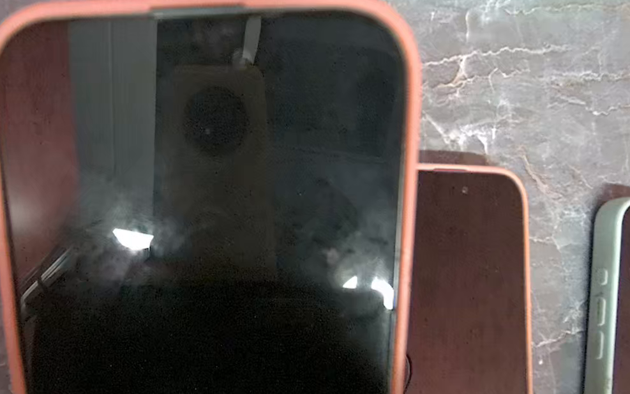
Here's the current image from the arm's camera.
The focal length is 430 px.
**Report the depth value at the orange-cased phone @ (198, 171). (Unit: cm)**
~7.2 centimeters

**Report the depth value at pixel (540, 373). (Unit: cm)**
~21.7 centimeters

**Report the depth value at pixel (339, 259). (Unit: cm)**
~8.0 centimeters

